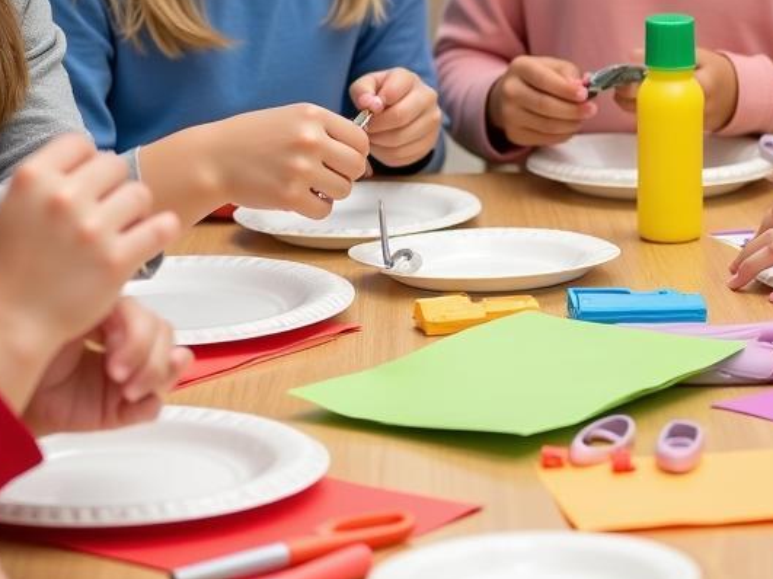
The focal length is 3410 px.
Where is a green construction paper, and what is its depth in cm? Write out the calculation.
Position in the image: (517, 377)
Endpoints: (297, 394), (740, 345)
Apparent size = sqrt((740 - 297)^2 + (394 - 345)^2) = 446 px
Actual size: about 25.0 cm
Distance = focal length * actual size / apparent size = 3410 * 25.0 / 446 = 191.1 cm
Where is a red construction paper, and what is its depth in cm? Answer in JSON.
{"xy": [246, 528], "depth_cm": 173.1}
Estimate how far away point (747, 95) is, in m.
2.450
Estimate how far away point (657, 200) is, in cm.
222.4
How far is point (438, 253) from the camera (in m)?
2.210
